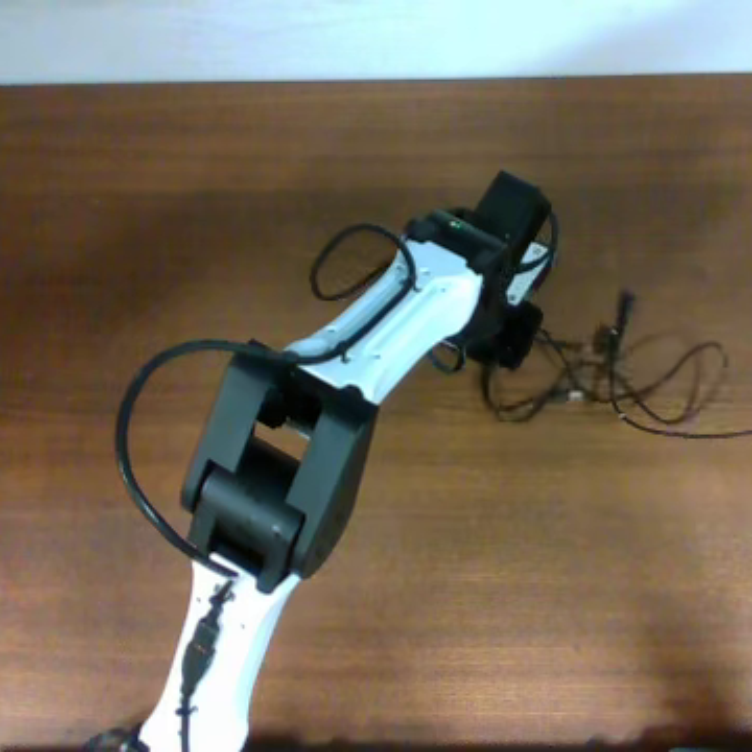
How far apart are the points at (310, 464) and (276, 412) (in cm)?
6.3
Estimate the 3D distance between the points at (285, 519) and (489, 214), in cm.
33.1
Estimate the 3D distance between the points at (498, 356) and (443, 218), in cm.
19.3
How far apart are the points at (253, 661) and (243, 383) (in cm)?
21.7
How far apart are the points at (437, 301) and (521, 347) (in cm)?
23.9
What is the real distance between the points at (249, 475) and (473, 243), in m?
0.246
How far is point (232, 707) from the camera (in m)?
0.662
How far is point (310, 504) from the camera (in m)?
0.551
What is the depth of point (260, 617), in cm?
60.5
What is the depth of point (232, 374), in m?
0.554
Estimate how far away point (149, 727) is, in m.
0.669
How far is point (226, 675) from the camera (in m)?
0.627
